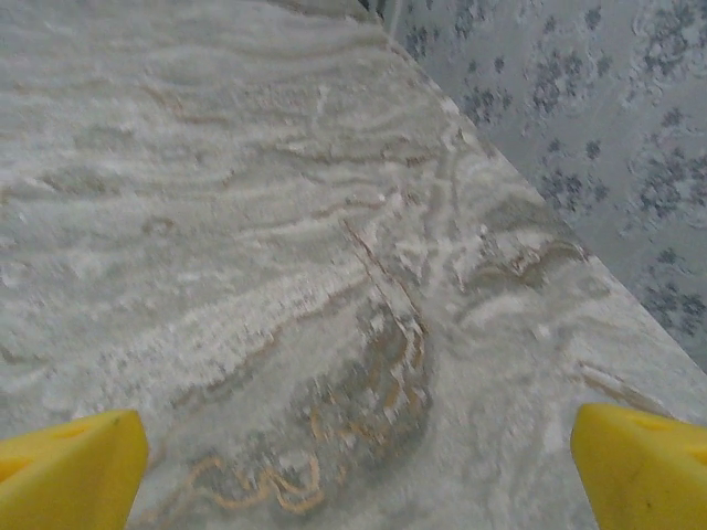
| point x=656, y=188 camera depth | 11.0in |
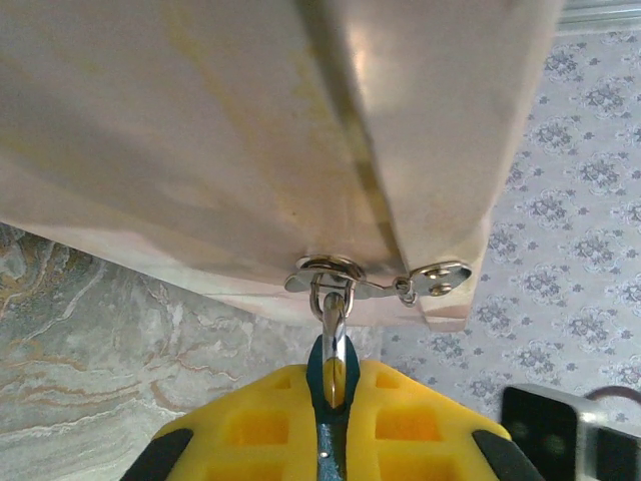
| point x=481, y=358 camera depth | 24.1in |
